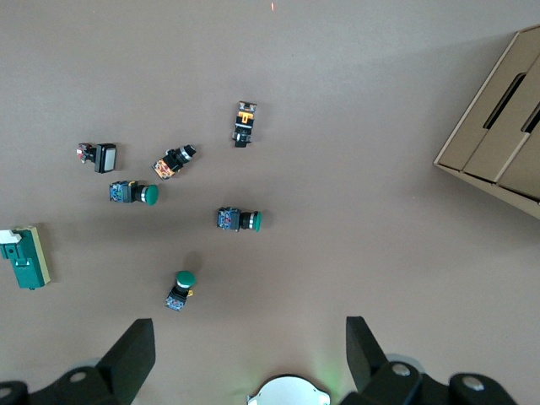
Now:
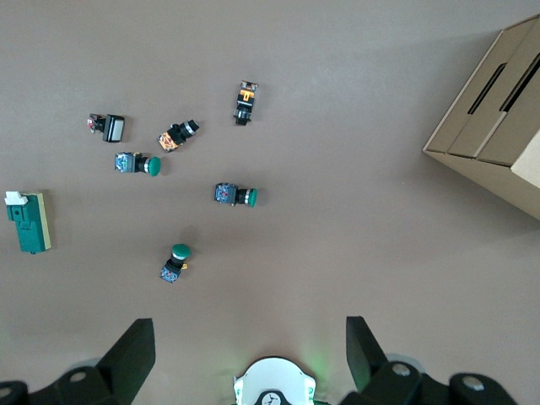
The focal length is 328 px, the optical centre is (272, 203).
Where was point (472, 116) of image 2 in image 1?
[488, 131]
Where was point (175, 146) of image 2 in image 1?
[172, 173]
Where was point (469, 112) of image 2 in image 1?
[485, 126]
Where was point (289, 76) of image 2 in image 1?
[289, 92]
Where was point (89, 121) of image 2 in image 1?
[79, 152]
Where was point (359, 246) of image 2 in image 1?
[370, 264]
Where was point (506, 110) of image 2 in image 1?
[529, 131]
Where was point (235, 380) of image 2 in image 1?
[249, 399]
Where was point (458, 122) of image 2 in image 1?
[473, 136]
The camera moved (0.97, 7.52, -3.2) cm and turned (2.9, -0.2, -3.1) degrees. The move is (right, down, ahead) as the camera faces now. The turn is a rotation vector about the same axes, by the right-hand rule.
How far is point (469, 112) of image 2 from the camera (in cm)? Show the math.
Same point in image 1: (485, 126)
Lens distortion: small
Without the rotation = (485, 126) rotated by (-2.9, 0.2, 3.1) degrees = (488, 155)
Disparity in y = 155 − 112 = 43 px
Pixels from centre = 155 − 203 = -48 px
Depth = (focal length × move down − pixels from centre × move ahead) / disparity = (328 × 7.52 − (-48) × (-3.2)) / 43 = (2466.56 − 153.6) / 43 = 2312.96 / 43 = 53.8 cm
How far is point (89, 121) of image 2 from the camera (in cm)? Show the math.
Same point in image 1: (79, 152)
Lens distortion: small
Without the rotation = (79, 152) rotated by (-2.9, 0.2, 3.1) degrees = (85, 159)
Disparity in y = 159 − 121 = 38 px
Pixels from centre = 159 − 203 = -44 px
Depth = (focal length × move down − pixels from centre × move ahead) / disparity = (328 × 7.52 − (-44) × (-3.2)) / 38 = (2466.56 − 140.8) / 38 = 2325.76 / 38 = 61.2 cm
